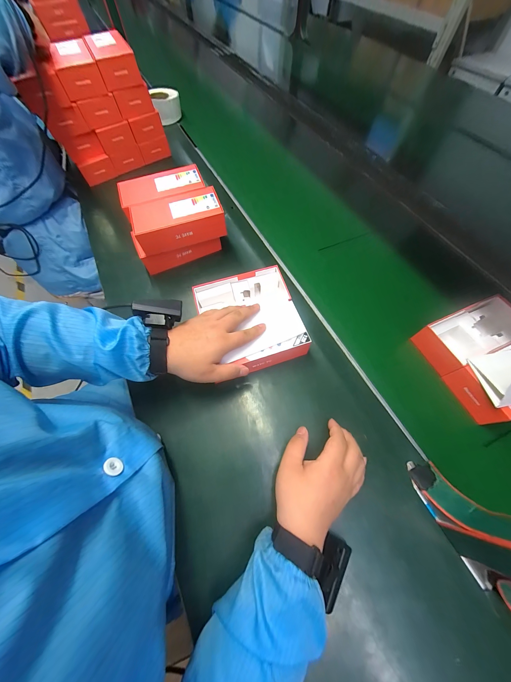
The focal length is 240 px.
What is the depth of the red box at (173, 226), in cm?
50.9
